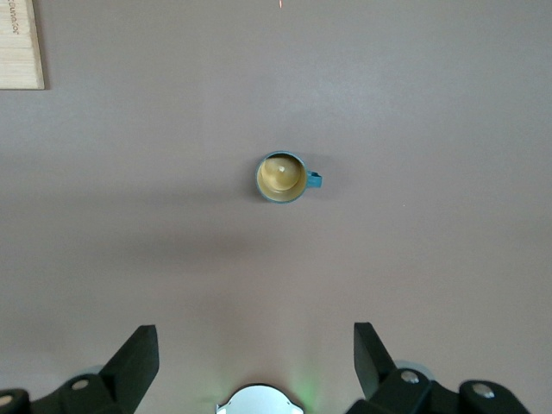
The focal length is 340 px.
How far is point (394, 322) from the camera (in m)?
0.676
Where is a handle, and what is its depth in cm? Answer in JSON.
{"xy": [315, 180], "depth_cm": 58.3}
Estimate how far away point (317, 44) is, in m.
0.563
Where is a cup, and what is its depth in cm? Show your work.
Position in the image: (282, 176)
Edges: (258, 189), (304, 164)
Apparent size = sqrt((304 - 258)**2 + (189 - 164)**2) = 52 px
Actual size ~ 9.3 cm
Distance from the camera = focal length * actual size / apparent size = 340 * 9.3 / 52 = 60.8 cm
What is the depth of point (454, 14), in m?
0.547
